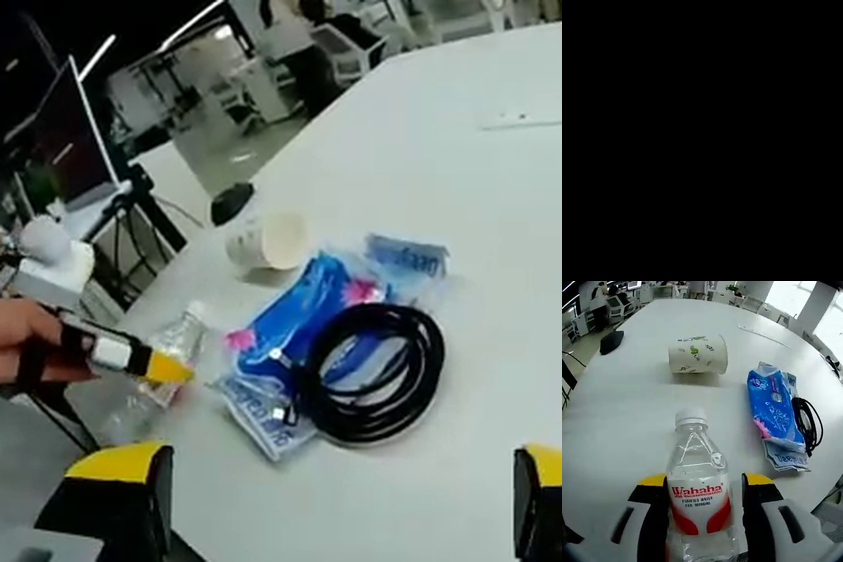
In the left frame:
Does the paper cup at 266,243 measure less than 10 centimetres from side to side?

Yes.

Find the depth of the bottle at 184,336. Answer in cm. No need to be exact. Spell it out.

Thirty-eight centimetres.

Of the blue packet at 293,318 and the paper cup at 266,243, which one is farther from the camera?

The paper cup.

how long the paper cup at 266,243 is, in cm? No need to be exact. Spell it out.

Nine centimetres.

